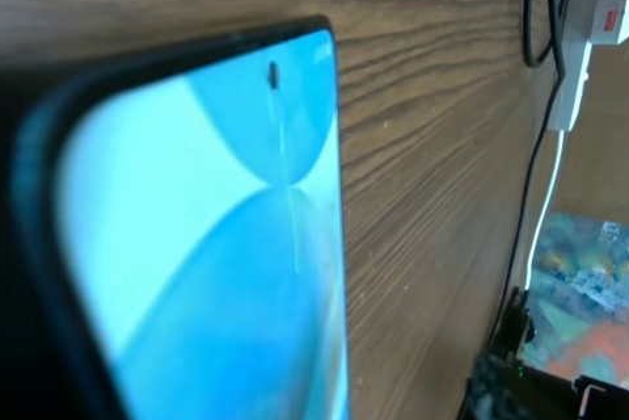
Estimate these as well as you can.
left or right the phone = left
